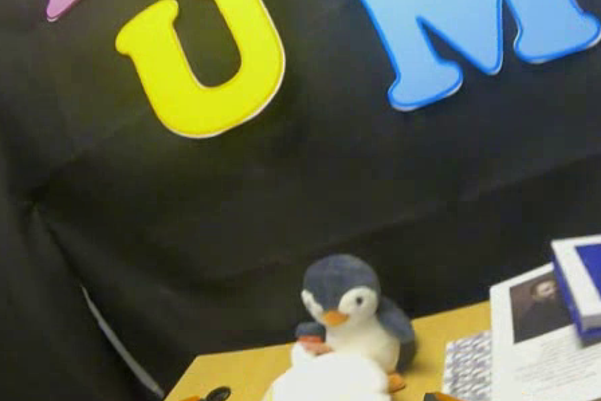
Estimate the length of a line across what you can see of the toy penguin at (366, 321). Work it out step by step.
Real size ≈ 14.9 cm
Edges: (303, 303), (414, 335)
Apparent size = √((414 − 303)² + (335 − 303)²) = 116 px
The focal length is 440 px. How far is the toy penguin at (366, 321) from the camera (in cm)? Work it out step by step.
Distance = focal length × real size ÷ apparent size = 440 × 14.9 ÷ 116 = 56.5 cm
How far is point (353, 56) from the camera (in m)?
0.615
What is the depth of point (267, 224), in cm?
79.1
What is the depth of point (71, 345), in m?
1.001
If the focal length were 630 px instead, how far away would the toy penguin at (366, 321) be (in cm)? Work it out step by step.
Distance = focal length × real size ÷ apparent size = 630 × 14.9 ÷ 116 = 80.9 cm
